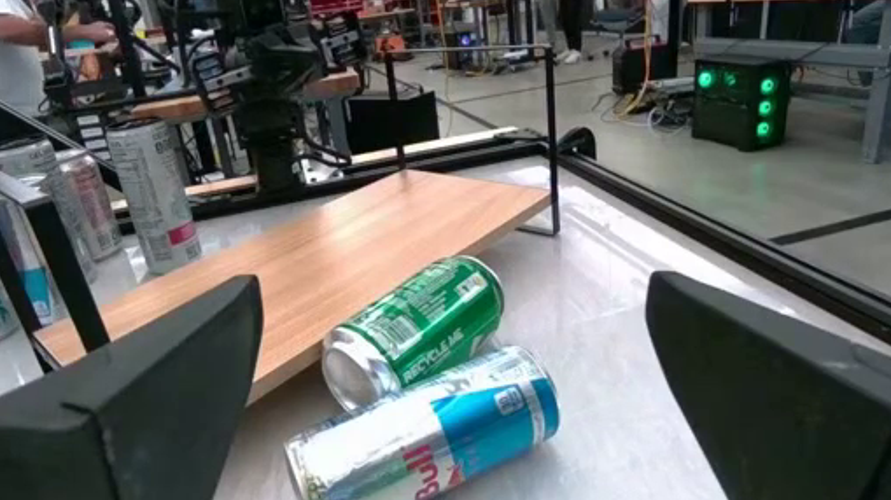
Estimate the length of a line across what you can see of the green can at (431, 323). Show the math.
Actual span: about 13.4 cm
Endpoints: (331, 391), (497, 280)
Apparent span = sqrt((497 - 331)^2 + (391 - 280)^2) = 200 px
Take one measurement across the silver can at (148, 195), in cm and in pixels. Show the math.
Actual span: about 5.4 cm
Endpoints: (128, 202), (183, 185)
Apparent span = sqrt((183 - 128)^2 + (202 - 185)^2) = 58 px
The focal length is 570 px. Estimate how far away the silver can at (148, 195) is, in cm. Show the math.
Depth = focal length * actual span / apparent span = 570 * 5.4 / 58 = 53.1 cm
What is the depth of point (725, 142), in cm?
324.2
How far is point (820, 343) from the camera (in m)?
0.079
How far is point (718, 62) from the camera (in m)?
3.168
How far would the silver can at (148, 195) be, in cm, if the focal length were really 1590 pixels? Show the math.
Depth = focal length * actual span / apparent span = 1590 * 5.4 / 58 = 148.0 cm
